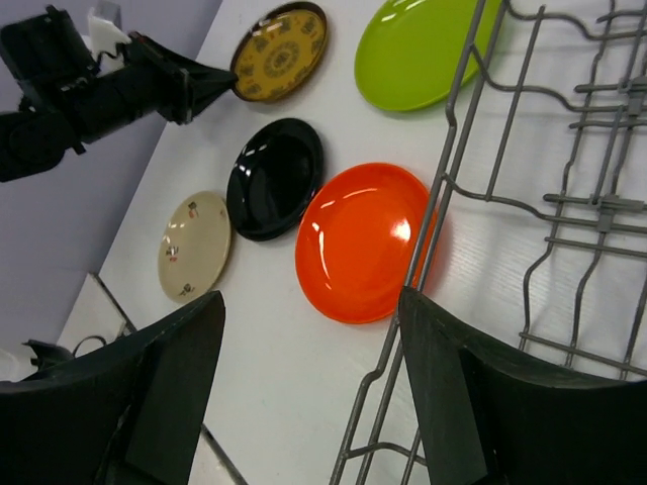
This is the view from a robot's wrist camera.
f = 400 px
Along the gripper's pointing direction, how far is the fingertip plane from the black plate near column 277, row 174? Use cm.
28.4 cm
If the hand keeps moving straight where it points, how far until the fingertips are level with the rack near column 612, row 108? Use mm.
167 mm
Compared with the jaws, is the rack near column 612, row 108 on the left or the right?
Right
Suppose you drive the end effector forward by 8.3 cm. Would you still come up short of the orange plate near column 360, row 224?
Yes
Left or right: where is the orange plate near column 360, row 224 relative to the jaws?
Right
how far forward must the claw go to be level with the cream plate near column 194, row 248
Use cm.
26.2 cm
